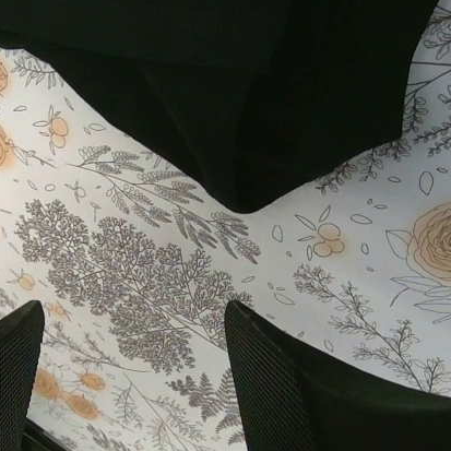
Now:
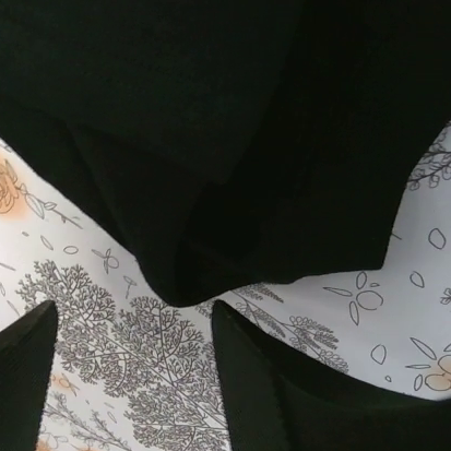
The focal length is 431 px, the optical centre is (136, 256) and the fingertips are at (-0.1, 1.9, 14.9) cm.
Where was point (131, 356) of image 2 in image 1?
[106, 273]
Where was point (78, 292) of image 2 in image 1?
[59, 223]
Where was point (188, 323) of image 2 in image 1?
[142, 234]
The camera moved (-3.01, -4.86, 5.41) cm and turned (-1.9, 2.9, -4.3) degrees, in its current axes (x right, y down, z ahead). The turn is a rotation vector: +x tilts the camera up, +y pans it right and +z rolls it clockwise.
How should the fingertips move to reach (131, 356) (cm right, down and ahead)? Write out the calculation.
Match in image 1: (106, 273)
Lens distortion: small
With the camera's turn undone = (106, 273) rotated by (1.9, -2.9, 4.3) degrees = (83, 256)
Parallax in y = 256 - 356 = -100 px
Pixels from centre = 256 - 256 = 0 px
Depth = (focal length · move down - pixels from centre · move ahead) / parallax = (431 · (-4.86) - 0 · 5.41) / (-100) = (-2094.66 - 0) / (-100) = -2094.66 / (-100) = 20.9 cm
Right of the camera = (x - centre x) · depth / focal length = (131 - 136) · 20.9 / 431 = -0.2 cm
Down from the camera = (y - centre y) · depth / focal length = (356 - 256) · 20.9 / 431 = 4.8 cm
From the fingertips = (right, down, depth) - fingertips = (-0.2, 4.8, 20.9) - (-0.1, 1.9, 14.9) = (-0.1, 2.9, 6.0) cm
Between the fingers? no
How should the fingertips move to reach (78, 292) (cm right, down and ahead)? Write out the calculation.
Match in image 1: (59, 223)
Lens distortion: small
With the camera's turn undone = (59, 223) rotated by (1.9, -2.9, 4.3) degrees = (39, 202)
Parallax in y = 202 - 292 = -90 px
Pixels from centre = 202 - 256 = -54 px
Depth = (focal length · move down - pixels from centre · move ahead) / parallax = (431 · (-4.86) - (-54) · 5.41) / (-90) = (-2094.66 - (-292.14)) / (-90) = -1802.52 / (-90) = 20.0 cm
Right of the camera = (x - centre x) · depth / focal length = (78 - 136) · 20.0 / 431 = -2.7 cm
Down from the camera = (y - centre y) · depth / focal length = (292 - 256) · 20.0 / 431 = 1.7 cm
From the fingertips = (right, down, depth) - fingertips = (-2.7, 1.7, 20.0) - (-0.1, 1.9, 14.9) = (-2.6, -0.2, 5.1) cm
Between the fingers? no
